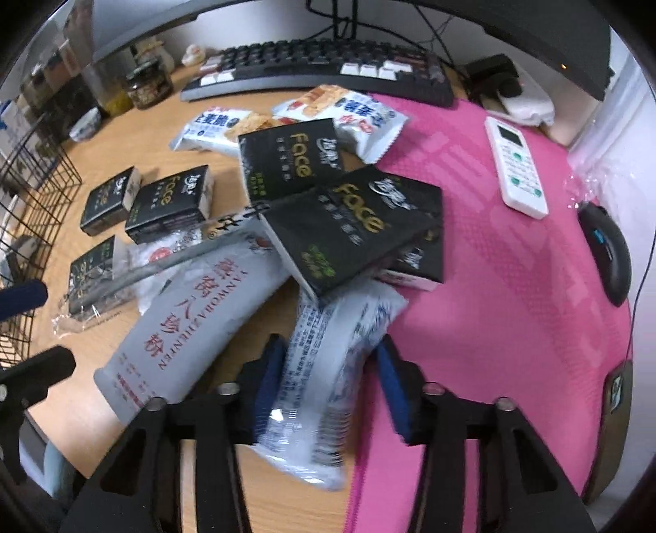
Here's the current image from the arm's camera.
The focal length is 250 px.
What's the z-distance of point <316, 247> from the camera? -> 97mm
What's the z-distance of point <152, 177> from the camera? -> 173mm
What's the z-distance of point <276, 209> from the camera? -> 105mm
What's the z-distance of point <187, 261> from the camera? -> 123mm
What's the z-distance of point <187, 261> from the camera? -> 123mm
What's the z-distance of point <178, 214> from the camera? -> 131mm
